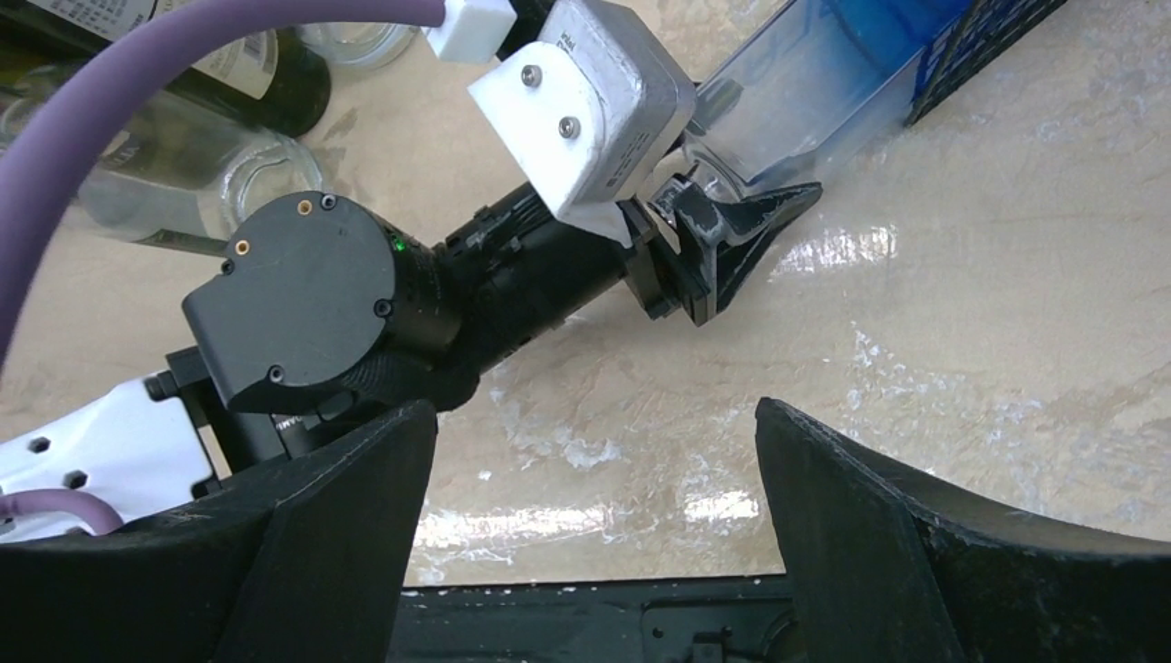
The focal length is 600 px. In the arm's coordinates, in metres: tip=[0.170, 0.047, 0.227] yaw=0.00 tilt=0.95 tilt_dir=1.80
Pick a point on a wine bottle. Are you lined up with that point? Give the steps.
Wine bottle: pixel (257, 82)
Spot straight below the gripper: (700, 421)
Gap right in the image ≈ -0.264 m
Gap up in the image ≈ 0.211 m
Image right, in the arm's axes = (cos(yaw), sin(yaw)) = (cos(0.00), sin(0.00)) = (1.000, 0.000)
Image up, in the arm's axes = (-sin(yaw), cos(yaw)) = (0.000, 1.000)
Move = gap right × image right + gap up × image up = -0.264 × (1.000, 0.000) + 0.211 × (0.000, 1.000) = (-0.264, 0.211) m
Target = tip + move = (0.170, 0.047) + (-0.264, 0.211) = (-0.094, 0.258) m
Length of the move = √((-0.264)² + 0.211²) = 0.338 m
Lined up (within 0.02 m)? 0.338 ≥ 0.02, so no
